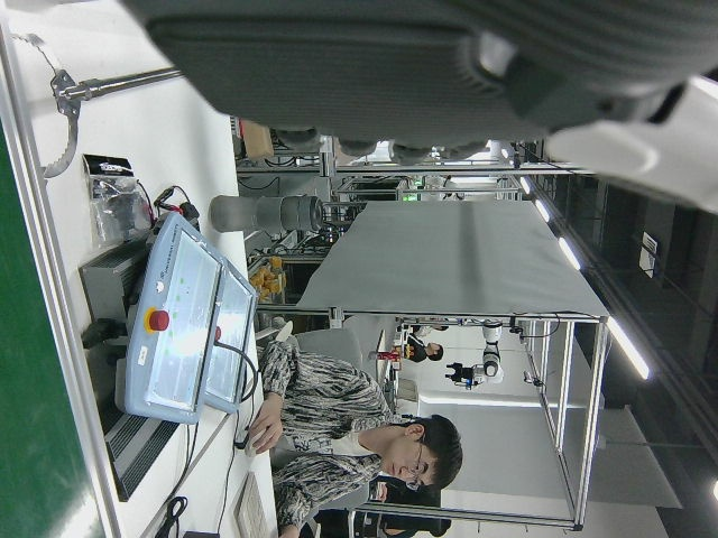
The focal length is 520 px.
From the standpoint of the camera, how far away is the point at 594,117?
0.09m

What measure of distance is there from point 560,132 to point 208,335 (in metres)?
0.85

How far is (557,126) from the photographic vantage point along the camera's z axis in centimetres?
9.0

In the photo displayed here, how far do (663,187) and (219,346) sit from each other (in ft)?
3.10

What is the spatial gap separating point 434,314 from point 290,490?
0.74 m

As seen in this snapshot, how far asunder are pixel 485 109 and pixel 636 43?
0.093 ft

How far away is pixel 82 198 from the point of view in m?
0.71

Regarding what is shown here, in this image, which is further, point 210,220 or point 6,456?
point 210,220

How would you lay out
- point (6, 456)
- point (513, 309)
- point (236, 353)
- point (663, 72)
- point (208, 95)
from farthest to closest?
point (513, 309) > point (236, 353) > point (6, 456) > point (208, 95) > point (663, 72)

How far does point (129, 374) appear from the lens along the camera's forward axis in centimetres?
67.5

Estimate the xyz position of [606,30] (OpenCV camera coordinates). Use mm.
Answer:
(32, -31, 67)

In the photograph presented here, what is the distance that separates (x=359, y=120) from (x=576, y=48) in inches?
1.62

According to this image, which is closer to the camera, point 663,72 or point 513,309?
point 663,72

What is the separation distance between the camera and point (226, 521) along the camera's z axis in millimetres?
1154

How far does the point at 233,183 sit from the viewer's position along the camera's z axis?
1191 millimetres

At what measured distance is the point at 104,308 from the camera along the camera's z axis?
71.0cm

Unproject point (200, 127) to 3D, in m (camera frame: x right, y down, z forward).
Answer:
(-0.316, -0.275, 1.021)

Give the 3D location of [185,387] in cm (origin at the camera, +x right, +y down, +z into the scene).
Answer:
(-27.6, 19.0, 81.8)

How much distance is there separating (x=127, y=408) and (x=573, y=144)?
699mm

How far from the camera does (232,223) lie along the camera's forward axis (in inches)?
43.27

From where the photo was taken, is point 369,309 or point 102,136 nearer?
point 102,136

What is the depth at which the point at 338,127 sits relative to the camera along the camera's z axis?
0.334 feet

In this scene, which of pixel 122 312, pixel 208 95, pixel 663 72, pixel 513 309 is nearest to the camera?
pixel 663 72
